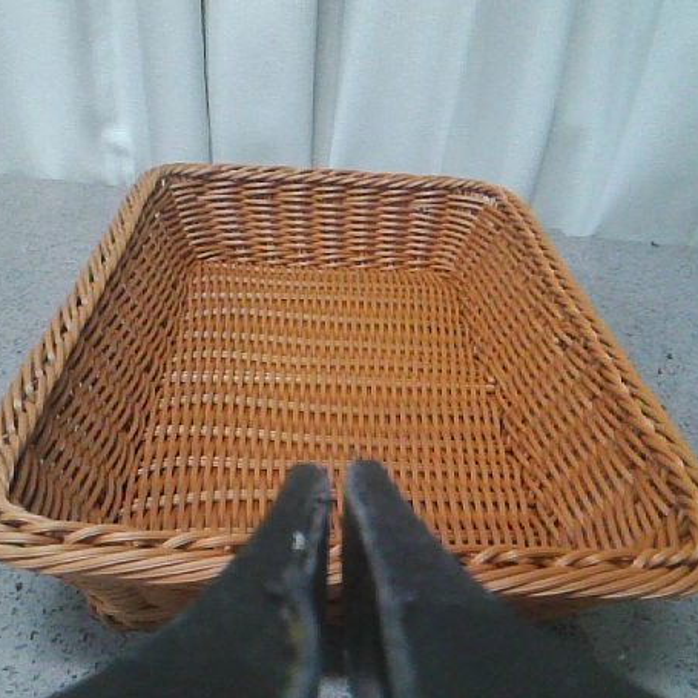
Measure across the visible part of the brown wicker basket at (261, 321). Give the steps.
Physical size ≈ 24.1 cm
Edges: (1, 401), (639, 381)
Apparent size = √((639 − 1)² + (401 − 381)²) = 638 px
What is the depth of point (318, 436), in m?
0.344
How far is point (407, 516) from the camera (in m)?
0.092
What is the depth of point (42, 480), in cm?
25.3
